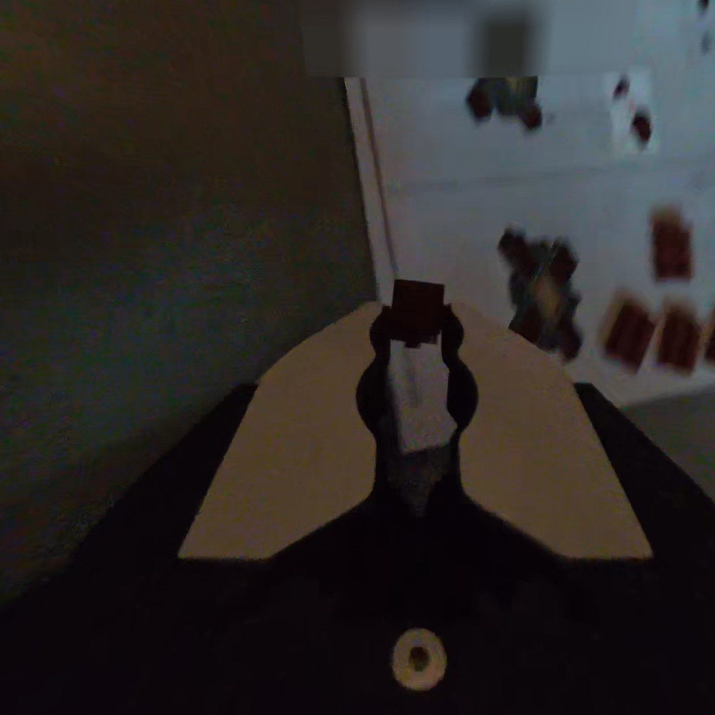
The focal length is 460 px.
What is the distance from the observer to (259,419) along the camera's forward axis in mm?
89

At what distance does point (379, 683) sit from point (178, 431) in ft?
0.454

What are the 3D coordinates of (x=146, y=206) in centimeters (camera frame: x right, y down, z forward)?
(-7.1, -5.3, 17.2)

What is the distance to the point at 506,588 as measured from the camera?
0.075 metres

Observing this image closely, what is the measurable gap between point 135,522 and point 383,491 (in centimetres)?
11.3

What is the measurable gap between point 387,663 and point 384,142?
17.0 centimetres

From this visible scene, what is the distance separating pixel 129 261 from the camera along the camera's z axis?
172mm

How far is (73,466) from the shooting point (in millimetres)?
171

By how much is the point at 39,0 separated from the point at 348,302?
0.475 ft

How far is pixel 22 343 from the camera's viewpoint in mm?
170

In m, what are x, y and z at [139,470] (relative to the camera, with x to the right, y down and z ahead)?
(-0.071, 0.038, 0.172)

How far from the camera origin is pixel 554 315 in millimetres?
178

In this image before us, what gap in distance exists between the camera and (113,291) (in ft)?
0.562

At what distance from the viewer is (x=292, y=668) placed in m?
0.051

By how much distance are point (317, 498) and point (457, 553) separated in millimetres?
122

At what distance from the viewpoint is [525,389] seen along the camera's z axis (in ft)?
0.292

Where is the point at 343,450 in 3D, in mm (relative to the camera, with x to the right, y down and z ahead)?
(-1, 16, 81)
